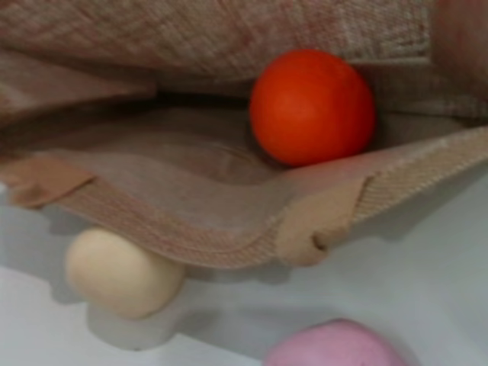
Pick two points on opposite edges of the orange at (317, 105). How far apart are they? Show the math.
True span ≈ 7.6 cm
Opposite edges: (250, 115), (372, 97)
Apparent span = √((372 − 250)² + (115 − 97)²) = 123 px
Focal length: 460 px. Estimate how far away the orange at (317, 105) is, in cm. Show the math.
Distance from the camera = focal length × true span / apparent span = 460 × 7.6 / 123 = 28.4 cm
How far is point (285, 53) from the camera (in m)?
0.285
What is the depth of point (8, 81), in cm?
27.6
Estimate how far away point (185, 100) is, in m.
0.372
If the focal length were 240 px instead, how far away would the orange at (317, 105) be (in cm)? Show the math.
Distance from the camera = focal length × true span / apparent span = 240 × 7.6 / 123 = 14.8 cm
